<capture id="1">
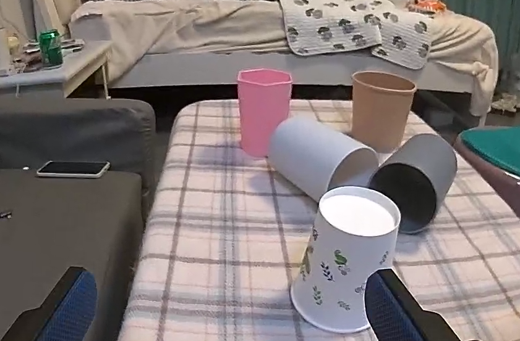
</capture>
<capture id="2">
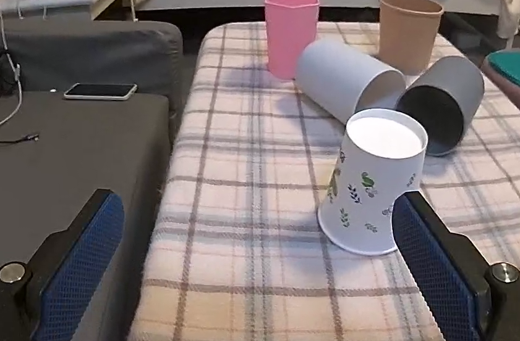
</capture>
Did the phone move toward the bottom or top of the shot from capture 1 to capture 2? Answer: top
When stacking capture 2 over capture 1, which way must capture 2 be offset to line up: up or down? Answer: down
